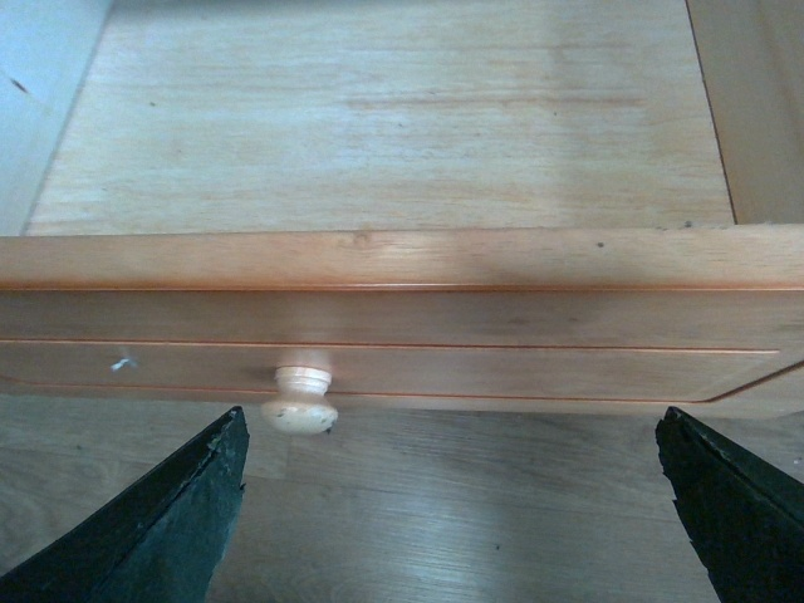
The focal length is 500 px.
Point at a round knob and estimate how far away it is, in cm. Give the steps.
Pixel: (299, 411)
Opposite edges: (299, 367), (299, 434)
Size in pixels = 434 − 367 = 67 px
Actual size ≈ 2.1 cm
Depth = focal length × actual size / size in pixels = 500 × 2.1 / 67 = 15.7 cm
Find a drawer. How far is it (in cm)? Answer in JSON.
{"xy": [570, 373], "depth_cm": 15.3}
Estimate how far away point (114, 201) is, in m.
0.252
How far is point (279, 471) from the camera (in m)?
0.483
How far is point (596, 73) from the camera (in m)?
0.241
